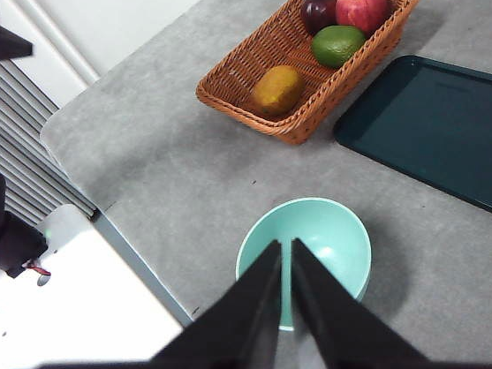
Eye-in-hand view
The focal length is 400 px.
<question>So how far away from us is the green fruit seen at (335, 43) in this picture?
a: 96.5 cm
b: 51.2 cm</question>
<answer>b: 51.2 cm</answer>
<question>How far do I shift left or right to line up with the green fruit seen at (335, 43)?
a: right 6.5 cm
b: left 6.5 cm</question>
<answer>a: right 6.5 cm</answer>
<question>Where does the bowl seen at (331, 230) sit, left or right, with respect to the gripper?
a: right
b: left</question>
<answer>a: right</answer>
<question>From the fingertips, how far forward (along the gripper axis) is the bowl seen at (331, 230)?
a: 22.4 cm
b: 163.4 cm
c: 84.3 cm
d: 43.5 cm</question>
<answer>a: 22.4 cm</answer>
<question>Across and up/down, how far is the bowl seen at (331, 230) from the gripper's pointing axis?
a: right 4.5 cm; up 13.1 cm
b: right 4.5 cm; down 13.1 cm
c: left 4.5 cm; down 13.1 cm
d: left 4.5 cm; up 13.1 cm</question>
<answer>b: right 4.5 cm; down 13.1 cm</answer>
